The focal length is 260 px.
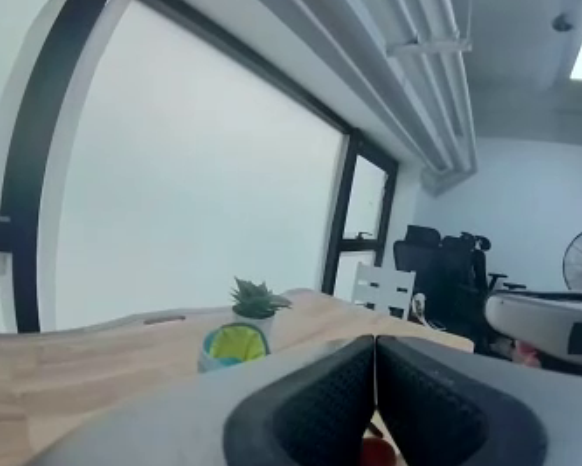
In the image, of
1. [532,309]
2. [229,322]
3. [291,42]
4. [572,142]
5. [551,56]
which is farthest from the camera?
[572,142]

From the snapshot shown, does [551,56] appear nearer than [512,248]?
Yes

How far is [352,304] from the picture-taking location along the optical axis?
110.1 cm

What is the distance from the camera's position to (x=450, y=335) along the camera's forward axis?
2.697 feet

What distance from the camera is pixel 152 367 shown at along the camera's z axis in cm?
52.6

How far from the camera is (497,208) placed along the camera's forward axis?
254.2cm

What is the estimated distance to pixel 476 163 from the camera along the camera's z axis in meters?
2.44

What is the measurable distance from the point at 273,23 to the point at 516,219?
321.6 centimetres

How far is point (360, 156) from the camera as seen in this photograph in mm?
2009

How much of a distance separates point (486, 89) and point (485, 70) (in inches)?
19.03

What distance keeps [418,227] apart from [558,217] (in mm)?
1994

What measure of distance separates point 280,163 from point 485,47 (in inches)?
100.54

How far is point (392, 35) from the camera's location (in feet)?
3.14

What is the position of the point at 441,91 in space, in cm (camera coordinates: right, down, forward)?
(91.3, -91.3, 134.8)

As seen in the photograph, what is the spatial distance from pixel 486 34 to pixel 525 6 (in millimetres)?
537

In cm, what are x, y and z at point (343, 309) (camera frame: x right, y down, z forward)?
(19.9, 31.1, 103.0)

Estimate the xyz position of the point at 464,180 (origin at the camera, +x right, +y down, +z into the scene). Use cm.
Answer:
(215.4, -65.9, 280.6)

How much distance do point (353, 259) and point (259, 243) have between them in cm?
106.6

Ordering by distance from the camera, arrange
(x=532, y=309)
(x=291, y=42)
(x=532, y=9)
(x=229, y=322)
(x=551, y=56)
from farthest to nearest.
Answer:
(x=551, y=56)
(x=532, y=9)
(x=291, y=42)
(x=229, y=322)
(x=532, y=309)

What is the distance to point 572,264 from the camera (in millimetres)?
1523

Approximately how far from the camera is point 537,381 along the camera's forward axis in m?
0.05

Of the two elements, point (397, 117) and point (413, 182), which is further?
point (413, 182)

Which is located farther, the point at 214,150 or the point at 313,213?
the point at 313,213
